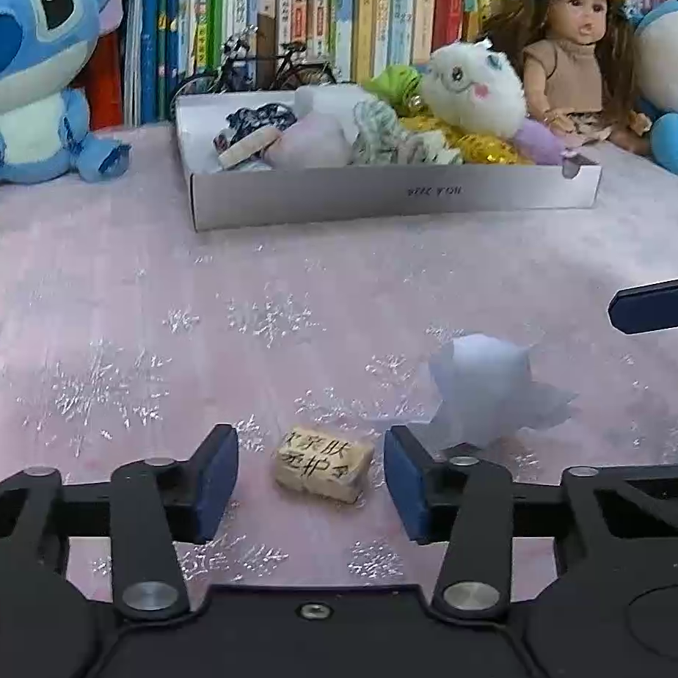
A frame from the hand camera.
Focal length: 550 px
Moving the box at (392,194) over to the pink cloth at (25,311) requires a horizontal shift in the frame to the left.
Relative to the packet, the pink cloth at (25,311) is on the left in the image.
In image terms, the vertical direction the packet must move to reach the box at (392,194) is up.
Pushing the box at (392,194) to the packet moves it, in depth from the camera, closer
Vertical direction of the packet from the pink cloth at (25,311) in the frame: down
